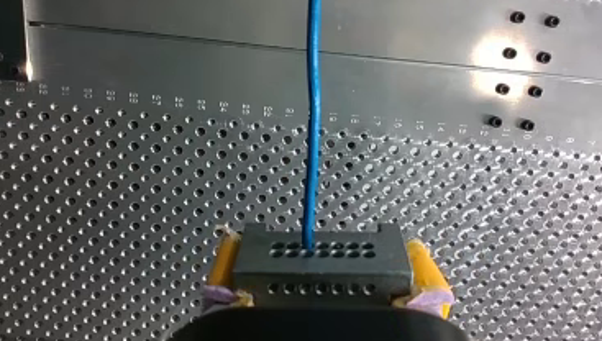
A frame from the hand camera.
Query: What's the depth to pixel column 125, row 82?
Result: Approx. 44.5 cm
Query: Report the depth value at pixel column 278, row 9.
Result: Approx. 42.4 cm
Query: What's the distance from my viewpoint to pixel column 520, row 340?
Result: Approx. 51.3 cm
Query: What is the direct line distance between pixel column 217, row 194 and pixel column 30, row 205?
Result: Approx. 17.8 cm
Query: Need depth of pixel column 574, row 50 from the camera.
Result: Approx. 42.7 cm
